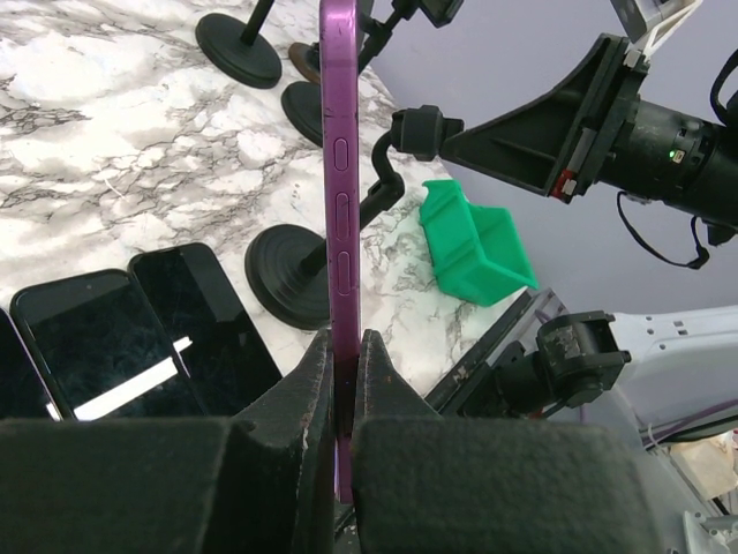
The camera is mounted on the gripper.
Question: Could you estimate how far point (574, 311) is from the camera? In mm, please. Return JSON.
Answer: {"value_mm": 791}

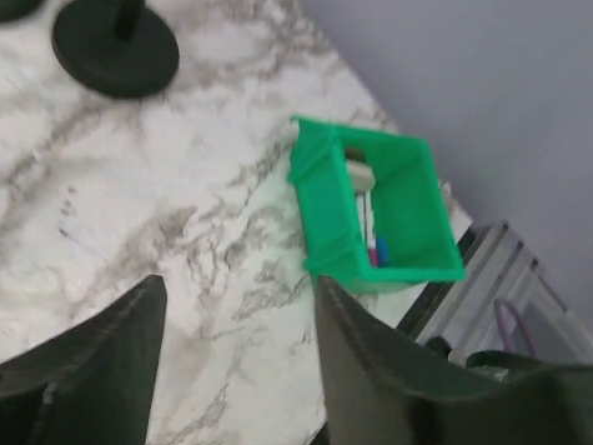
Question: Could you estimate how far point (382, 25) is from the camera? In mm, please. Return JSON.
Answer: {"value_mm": 585}

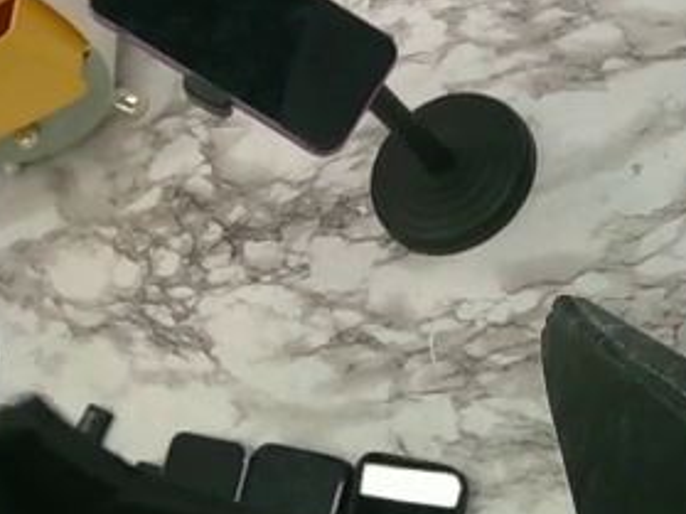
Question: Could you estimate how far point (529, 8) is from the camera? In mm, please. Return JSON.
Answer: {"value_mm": 657}

